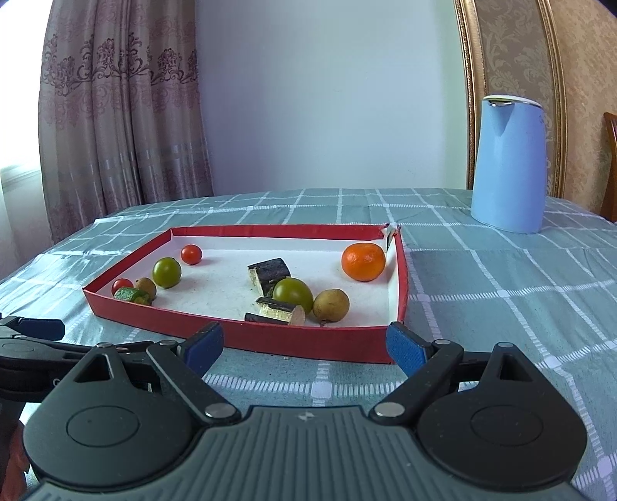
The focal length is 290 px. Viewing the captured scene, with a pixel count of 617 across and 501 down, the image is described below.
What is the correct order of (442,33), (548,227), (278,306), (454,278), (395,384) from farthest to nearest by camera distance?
(442,33), (548,227), (454,278), (278,306), (395,384)

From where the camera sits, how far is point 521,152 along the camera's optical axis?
34.7 centimetres

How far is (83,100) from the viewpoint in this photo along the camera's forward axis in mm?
696

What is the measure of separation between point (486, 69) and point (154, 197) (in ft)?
4.555

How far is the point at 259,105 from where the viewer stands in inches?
46.17

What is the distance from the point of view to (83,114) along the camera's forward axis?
719mm

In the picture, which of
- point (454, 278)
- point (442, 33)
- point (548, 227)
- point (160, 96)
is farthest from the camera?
point (160, 96)

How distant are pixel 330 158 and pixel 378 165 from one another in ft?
0.678

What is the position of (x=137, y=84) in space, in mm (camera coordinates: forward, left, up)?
(867, 693, 711)

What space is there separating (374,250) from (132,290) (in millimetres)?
246

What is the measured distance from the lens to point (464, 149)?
0.934 meters

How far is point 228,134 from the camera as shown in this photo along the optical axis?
128.8 cm

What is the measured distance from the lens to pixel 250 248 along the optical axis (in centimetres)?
38.2

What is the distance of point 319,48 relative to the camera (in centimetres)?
97.2

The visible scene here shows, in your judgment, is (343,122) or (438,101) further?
(343,122)

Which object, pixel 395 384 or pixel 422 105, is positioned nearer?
pixel 395 384

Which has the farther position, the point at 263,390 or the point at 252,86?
the point at 252,86

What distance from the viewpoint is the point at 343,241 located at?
13.92 inches

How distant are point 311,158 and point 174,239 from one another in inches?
36.16

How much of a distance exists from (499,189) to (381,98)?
78.0cm

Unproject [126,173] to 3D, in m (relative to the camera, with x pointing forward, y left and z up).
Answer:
(0.943, 0.713, 0.333)

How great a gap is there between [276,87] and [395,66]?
1.711ft

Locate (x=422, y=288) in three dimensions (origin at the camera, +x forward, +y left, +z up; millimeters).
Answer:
(273, -117, -31)
